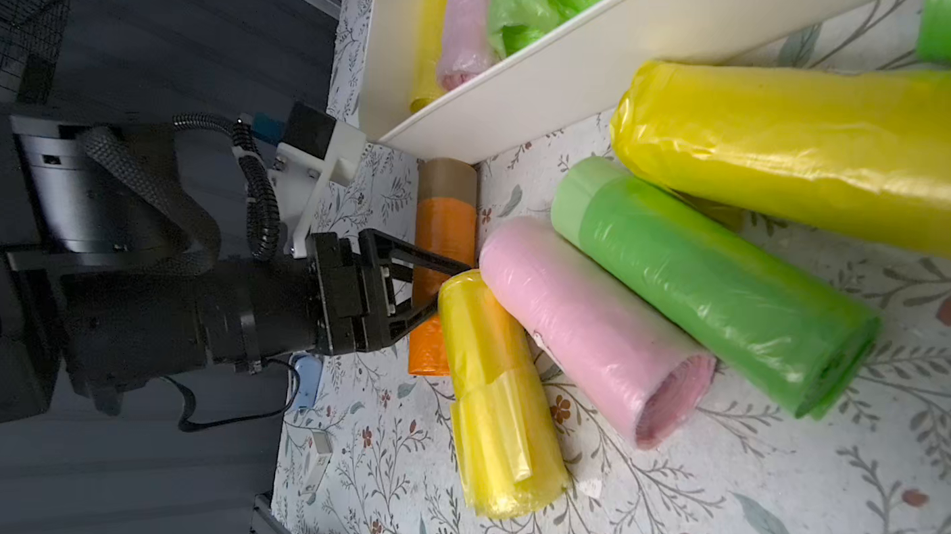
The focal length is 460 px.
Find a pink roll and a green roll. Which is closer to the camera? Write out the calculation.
Pink roll: at (639, 368), depth ≈ 18.1 cm
Green roll: at (793, 334), depth ≈ 14.9 cm
Comparison: 14.9 < 18.1
Answer: green roll
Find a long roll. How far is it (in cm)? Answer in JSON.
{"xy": [937, 163], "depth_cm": 12.7}
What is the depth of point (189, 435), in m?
0.589
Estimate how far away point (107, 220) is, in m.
0.189
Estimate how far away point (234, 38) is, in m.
0.627
